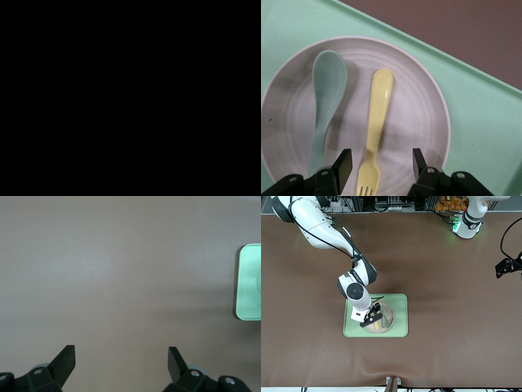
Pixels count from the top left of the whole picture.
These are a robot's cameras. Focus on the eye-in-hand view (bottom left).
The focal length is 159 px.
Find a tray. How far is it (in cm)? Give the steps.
Position in the image: (249, 286)
Endpoints: (247, 244), (247, 320)
Apparent size = 320 - 244 = 76 px
Physical size ~ 26.5 cm
Depth = focal length * physical size / apparent size = 159 * 26.5 / 76 = 55.4 cm
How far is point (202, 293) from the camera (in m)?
0.568
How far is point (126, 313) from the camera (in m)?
0.589
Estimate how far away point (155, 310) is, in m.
0.583
